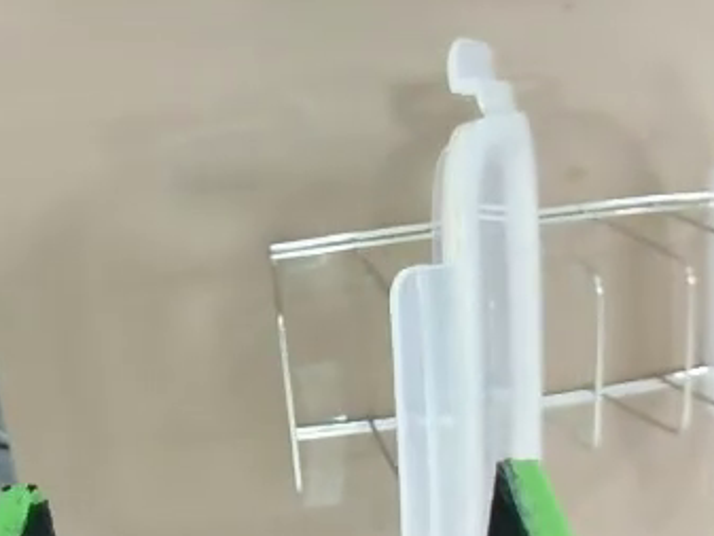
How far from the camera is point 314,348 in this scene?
356 mm

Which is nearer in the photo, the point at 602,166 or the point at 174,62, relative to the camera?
the point at 174,62

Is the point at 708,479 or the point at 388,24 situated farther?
the point at 708,479

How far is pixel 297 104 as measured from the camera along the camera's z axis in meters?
0.337

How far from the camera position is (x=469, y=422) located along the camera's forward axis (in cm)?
20.2

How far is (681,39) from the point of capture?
13.85 inches

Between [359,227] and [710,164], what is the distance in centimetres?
18.5

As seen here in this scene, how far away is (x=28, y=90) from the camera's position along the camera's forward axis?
1.051 feet

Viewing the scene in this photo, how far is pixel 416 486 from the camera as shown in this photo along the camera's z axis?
207 mm

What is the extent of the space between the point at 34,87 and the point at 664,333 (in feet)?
1.080

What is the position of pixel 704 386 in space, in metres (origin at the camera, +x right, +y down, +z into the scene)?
(0.189, 0.061, 0.385)

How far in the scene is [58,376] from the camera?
0.344m

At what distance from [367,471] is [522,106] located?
0.189m

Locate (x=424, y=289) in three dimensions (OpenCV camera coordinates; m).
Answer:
(0.017, 0.005, 0.195)

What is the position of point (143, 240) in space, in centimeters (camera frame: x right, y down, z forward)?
(-9.6, -1.3, 33.8)

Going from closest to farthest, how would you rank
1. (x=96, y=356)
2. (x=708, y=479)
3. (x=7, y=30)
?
(x=7, y=30)
(x=96, y=356)
(x=708, y=479)

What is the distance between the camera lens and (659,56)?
352 millimetres

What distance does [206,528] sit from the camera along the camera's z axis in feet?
1.201

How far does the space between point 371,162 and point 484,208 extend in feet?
0.489

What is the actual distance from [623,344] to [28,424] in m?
0.299

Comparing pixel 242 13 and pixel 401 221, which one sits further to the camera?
pixel 401 221

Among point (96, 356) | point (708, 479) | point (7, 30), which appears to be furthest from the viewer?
point (708, 479)

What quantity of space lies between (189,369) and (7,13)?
0.614ft
